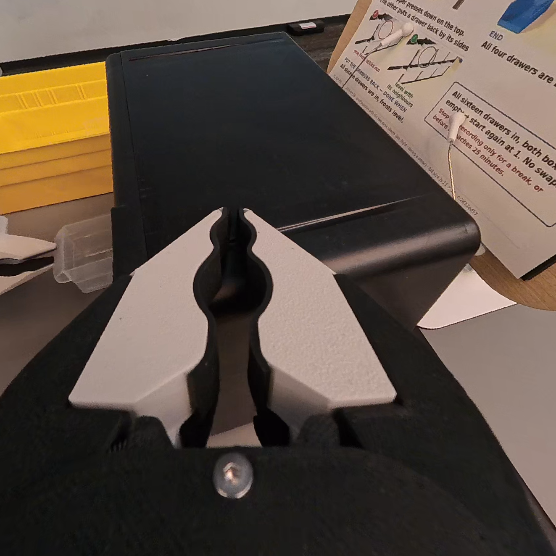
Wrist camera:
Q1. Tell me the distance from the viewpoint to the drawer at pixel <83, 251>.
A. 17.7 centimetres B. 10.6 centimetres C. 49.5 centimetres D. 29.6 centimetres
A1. D

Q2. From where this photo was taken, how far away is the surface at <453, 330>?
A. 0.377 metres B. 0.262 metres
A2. A

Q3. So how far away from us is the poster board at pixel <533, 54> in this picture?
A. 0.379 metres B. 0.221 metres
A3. B

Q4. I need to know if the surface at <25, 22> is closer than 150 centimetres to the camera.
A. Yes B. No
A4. B

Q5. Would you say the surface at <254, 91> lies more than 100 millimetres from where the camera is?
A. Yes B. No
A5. A

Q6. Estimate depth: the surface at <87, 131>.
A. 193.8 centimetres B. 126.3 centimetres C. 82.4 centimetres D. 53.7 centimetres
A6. D

